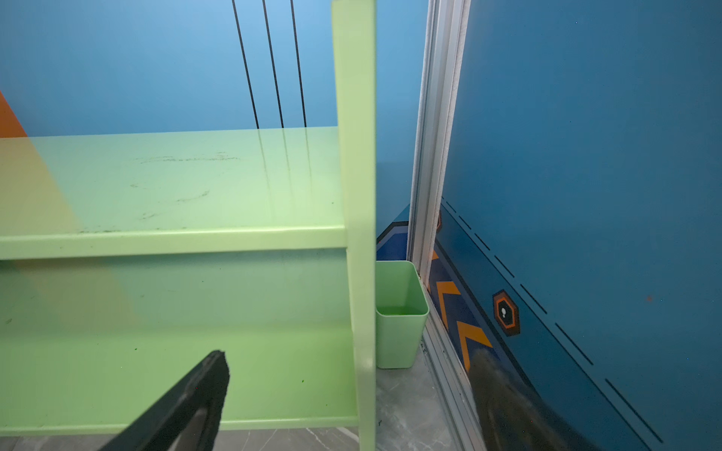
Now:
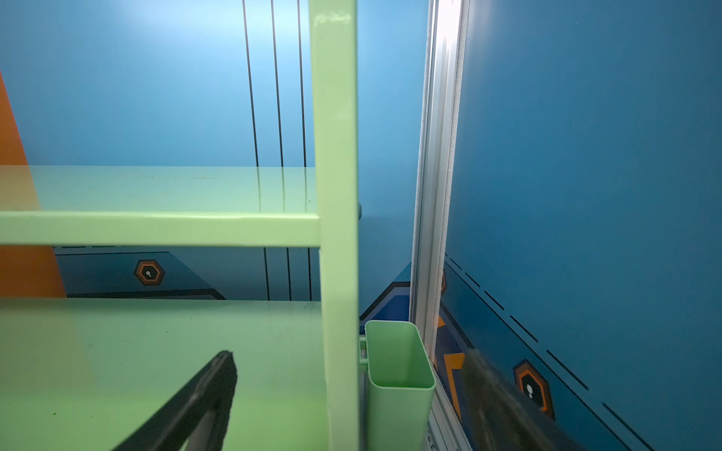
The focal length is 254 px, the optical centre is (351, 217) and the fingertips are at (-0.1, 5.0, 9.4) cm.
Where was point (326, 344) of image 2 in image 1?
[350, 311]
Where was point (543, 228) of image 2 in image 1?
[530, 186]
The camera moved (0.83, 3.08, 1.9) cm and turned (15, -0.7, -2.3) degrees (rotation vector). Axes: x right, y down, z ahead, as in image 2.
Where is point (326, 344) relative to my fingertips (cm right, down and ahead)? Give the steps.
Same point in image 1: (350, 311)
Lens distortion: small
Corrected for the turn = (350, 311) rotated by (-15, 0.7, 2.3) degrees = (347, 397)
Shift in y = 397 - 344 = 53 px
Pixels from centre = 397 - 217 = 180 px
Depth = (focal length × move down - pixels from centre × move ahead) / shift = (254 × 3.08 - 180 × 1.9) / 53 = (782.32 - 342) / 53 = 440.32 / 53 = 8.3 cm
Right of the camera ≈ -0.8 cm
Down from the camera ≈ 3.9 cm
Offset = (right, down, depth) - fingertips = (-0.8, 3.9, 8.3) - (-0.1, 5.0, 9.4) = (-0.7, -1.1, -1.1) cm
Between the fingers? maybe
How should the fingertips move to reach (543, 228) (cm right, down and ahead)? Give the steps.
Same point in image 1: (530, 186)
Lens distortion: small, but non-square pixels can throw off triangulation
Depth ≈ 21.1 cm
Right of the camera = (x - centre x) × depth / focal length = (543 - 351) × 21.1 / 254 = 15.9 cm
Down from the camera = (y - centre y) × depth / focal length = (228 - 217) × 21.1 / 254 = 0.9 cm
Offset = (right, down, depth) - fingertips = (15.9, 0.9, 21.1) - (-0.1, 5.0, 9.4) = (16.0, -4.1, 11.7) cm
Between the fingers? no
